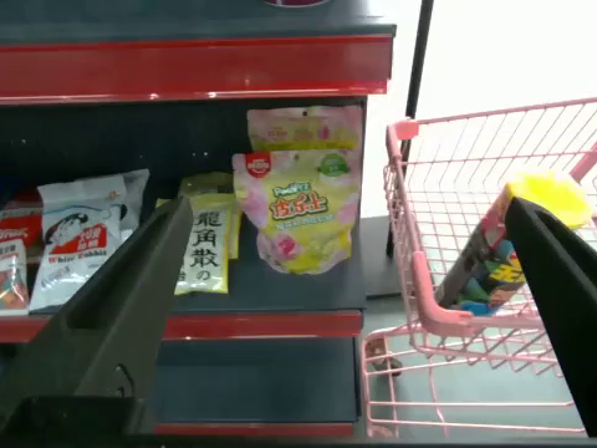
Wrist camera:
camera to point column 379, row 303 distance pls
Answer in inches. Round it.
46

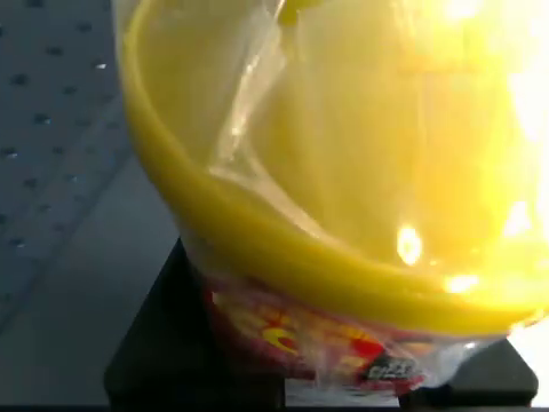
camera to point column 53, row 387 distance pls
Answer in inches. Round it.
8

